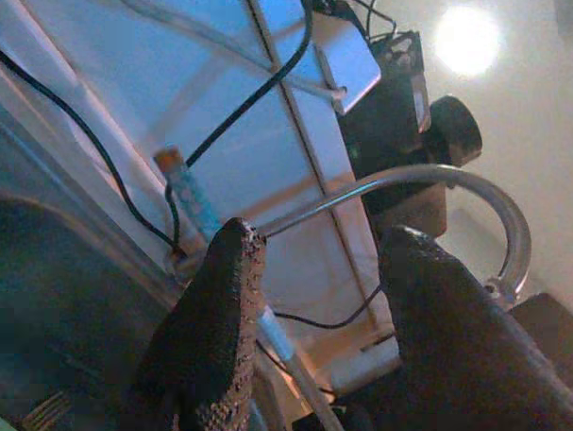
<question>From this vantage point, how far off is pixel (448,330)?
A. 4.6 centimetres
B. 6.6 centimetres</question>
<answer>B</answer>
<question>How far are pixel (360,248) and pixel (438,268) from each other?
A. 92.0 centimetres
B. 46.7 centimetres</question>
<answer>B</answer>
<question>Distance, pixel (251,57) to pixel (349,195)?
A. 26.8 centimetres
B. 10.9 centimetres
C. 41.9 centimetres
D. 17.1 centimetres</question>
<answer>D</answer>
<question>Can you tell me whether pixel (438,268) or pixel (349,195) is closer to the camera?
A. pixel (438,268)
B. pixel (349,195)</question>
<answer>A</answer>
<question>Which is nearer to us in this shot, pixel (425,167) or pixel (360,248)?
A. pixel (360,248)
B. pixel (425,167)</question>
<answer>B</answer>
<question>Tell me how far into the scene pixel (251,57) sits, measured from the camera.
A. 159.7 centimetres
B. 75.7 centimetres
C. 35.9 centimetres
D. 17.0 centimetres</question>
<answer>C</answer>
